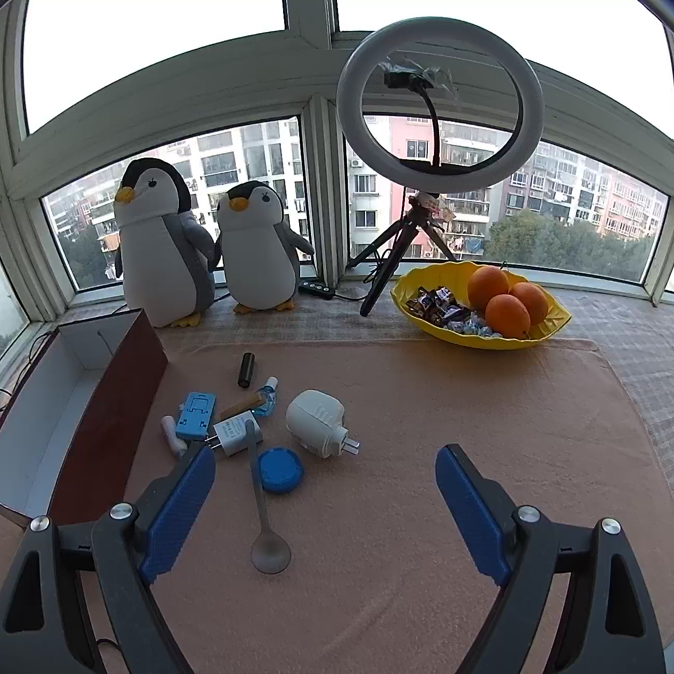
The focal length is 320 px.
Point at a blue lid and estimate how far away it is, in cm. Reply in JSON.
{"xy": [280, 469], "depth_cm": 30.6}
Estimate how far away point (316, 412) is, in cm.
30.8
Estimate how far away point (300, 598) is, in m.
0.22
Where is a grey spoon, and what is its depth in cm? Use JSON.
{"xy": [269, 553], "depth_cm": 24.7}
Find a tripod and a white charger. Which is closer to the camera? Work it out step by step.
Tripod: at (419, 216), depth ≈ 43.6 cm
White charger: at (315, 415), depth ≈ 30.6 cm
Depths: 30.6 < 43.6
Answer: white charger
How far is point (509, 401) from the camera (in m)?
0.36
